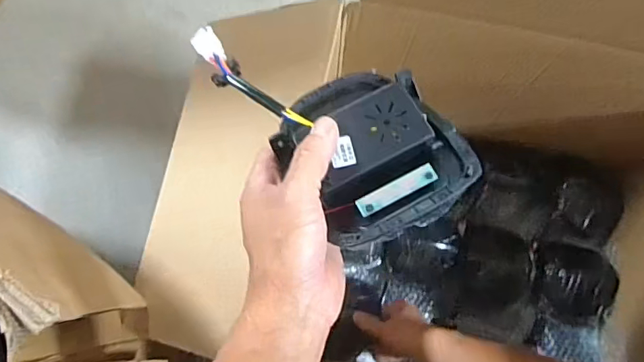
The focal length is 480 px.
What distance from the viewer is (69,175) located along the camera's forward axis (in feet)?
2.90

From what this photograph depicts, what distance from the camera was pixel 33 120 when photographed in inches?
35.68

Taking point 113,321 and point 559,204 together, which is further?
point 559,204

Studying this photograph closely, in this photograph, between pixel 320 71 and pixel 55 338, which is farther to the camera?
pixel 320 71

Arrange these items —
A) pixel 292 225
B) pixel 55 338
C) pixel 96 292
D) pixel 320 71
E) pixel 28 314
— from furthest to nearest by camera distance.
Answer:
pixel 320 71 > pixel 96 292 > pixel 55 338 > pixel 28 314 > pixel 292 225

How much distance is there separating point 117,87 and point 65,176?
0.19m

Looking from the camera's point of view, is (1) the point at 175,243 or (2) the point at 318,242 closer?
(2) the point at 318,242

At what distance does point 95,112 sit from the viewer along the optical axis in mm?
906

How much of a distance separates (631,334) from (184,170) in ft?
2.28

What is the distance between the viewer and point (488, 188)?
0.81 meters

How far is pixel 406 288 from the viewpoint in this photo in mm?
790

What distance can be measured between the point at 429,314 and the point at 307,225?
0.57 m

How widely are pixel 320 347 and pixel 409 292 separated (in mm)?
514

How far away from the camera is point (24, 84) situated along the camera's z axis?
3.114ft

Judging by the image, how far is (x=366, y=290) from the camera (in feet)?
2.60

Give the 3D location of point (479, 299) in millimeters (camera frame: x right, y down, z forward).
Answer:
(257, 193, 783)

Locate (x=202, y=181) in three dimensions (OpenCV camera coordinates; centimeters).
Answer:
(-15.2, 0.0, 61.3)

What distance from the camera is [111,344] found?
553 mm

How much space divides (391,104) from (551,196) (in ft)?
1.90

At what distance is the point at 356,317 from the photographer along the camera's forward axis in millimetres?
717

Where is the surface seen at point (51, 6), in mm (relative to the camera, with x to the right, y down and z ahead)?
(-551, -356, 979)

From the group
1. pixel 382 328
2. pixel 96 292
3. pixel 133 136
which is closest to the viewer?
pixel 96 292

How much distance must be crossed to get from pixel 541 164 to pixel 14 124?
0.95 metres
